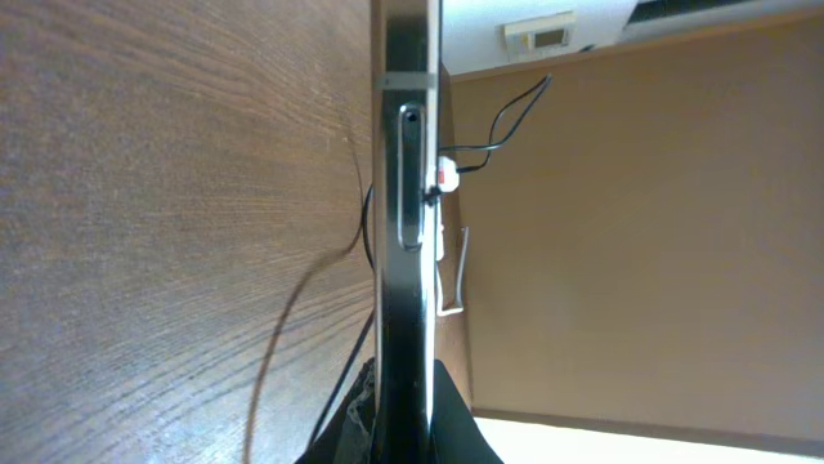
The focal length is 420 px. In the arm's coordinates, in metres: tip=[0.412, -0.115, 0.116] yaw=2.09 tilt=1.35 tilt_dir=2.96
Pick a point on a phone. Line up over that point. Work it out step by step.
Phone: pixel (404, 18)
Spot straight below the gripper: (22, 382)
Gap right in the picture ≈ -0.054 m (as if seen from straight overhead; perspective puts the point's pixel right of the landing spot)
Gap up in the picture ≈ 0.046 m
Picture right, in the arm's axes = (cos(yaw), sin(yaw)) = (cos(2.09), sin(2.09)) = (-0.496, 0.868)
Picture up, in the arm's axes = (-sin(yaw), cos(yaw)) = (-0.868, -0.496)
Move = gap right · picture right + gap up · picture up = -0.054 · (-0.496, 0.868) + 0.046 · (-0.868, -0.496) = (-0.013, -0.070) m
New position = tip + move = (0.412, -0.115) + (-0.013, -0.070) = (0.399, -0.185) m
Distance to move = √((-0.013)² + (-0.070)²) = 0.071 m
Lined up before the move (within 0.02 m)? 0.071 ≥ 0.02, so no
